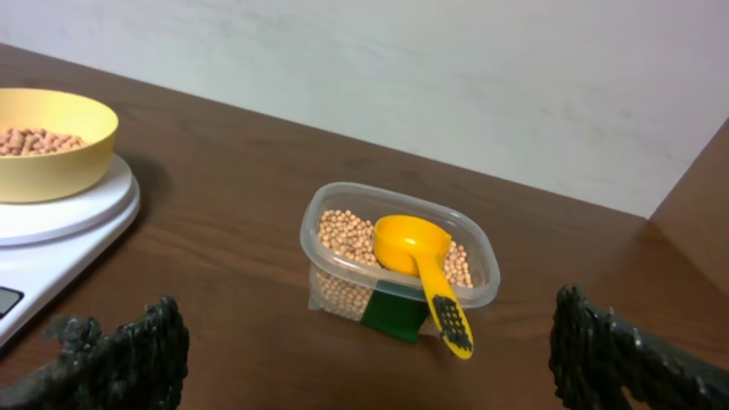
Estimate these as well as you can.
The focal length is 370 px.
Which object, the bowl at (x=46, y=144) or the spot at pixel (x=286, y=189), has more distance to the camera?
spot at pixel (x=286, y=189)
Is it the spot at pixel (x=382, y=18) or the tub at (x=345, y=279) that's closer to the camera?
tub at (x=345, y=279)
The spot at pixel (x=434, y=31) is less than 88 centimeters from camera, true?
yes
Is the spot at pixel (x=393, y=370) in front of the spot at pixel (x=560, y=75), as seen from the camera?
yes
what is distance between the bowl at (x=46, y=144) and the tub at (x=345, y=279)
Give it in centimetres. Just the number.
28.1
